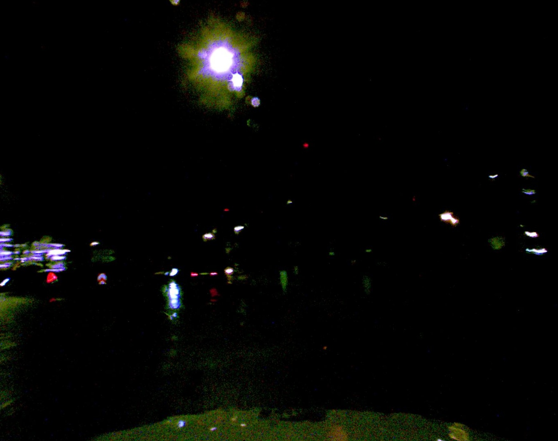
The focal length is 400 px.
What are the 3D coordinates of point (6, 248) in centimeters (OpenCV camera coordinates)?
(-2127, 226, 3142)

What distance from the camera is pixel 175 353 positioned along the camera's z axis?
6830 mm

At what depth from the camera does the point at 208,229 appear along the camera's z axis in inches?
1087

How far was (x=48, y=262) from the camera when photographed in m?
32.7

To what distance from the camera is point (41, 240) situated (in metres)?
32.6

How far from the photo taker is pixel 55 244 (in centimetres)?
3310

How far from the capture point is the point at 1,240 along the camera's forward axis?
31271 millimetres

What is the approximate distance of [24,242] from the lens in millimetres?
32017

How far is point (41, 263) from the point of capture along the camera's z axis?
1280 inches

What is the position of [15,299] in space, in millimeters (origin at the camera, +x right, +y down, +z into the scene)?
(-23935, 7153, 36139)

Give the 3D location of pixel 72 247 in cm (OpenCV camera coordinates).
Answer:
(-1451, 193, 2824)

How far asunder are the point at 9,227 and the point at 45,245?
9.11 feet

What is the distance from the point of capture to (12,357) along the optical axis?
6878 mm
